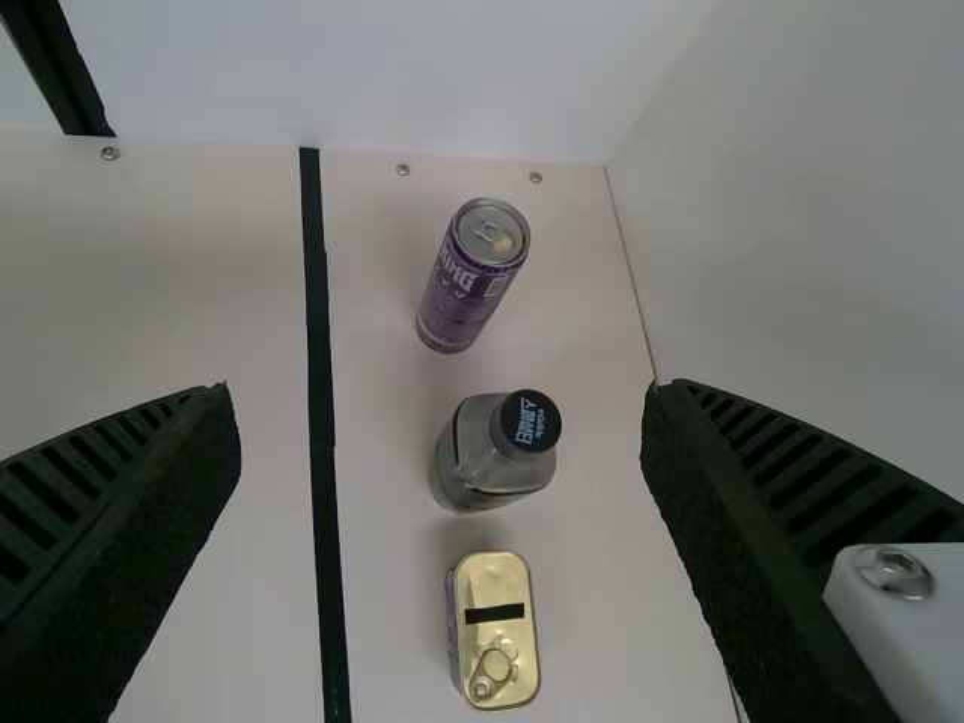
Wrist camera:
gripper opening for the can at pixel 484,252 - 2.1 inches
